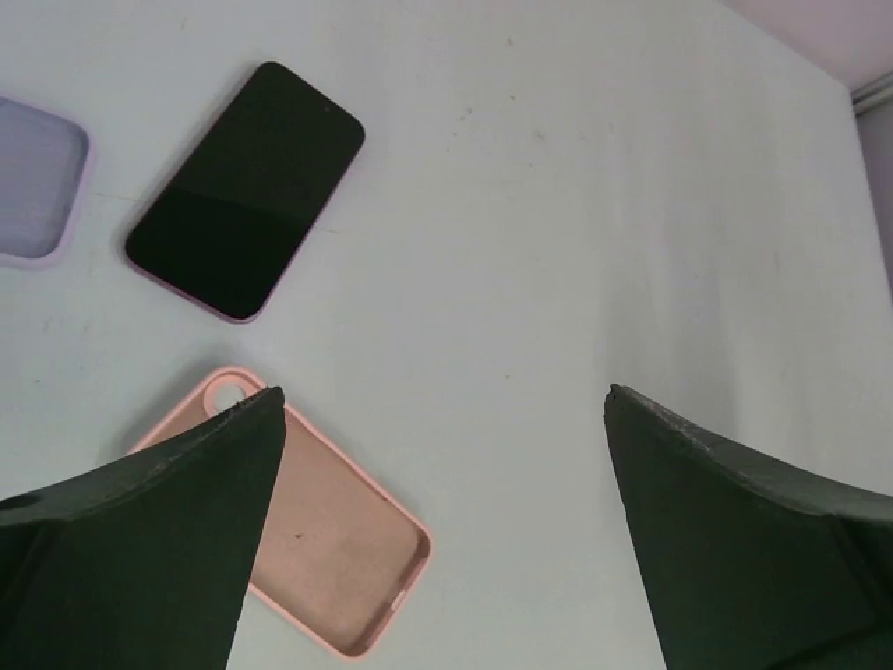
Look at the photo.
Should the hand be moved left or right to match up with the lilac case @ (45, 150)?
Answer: Left.
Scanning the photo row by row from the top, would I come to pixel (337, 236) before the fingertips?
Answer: Yes.
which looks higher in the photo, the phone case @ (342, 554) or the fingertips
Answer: The fingertips.
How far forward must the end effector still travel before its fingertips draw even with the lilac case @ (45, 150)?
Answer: Approx. 14.4 centimetres.
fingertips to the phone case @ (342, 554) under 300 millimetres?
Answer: Yes.
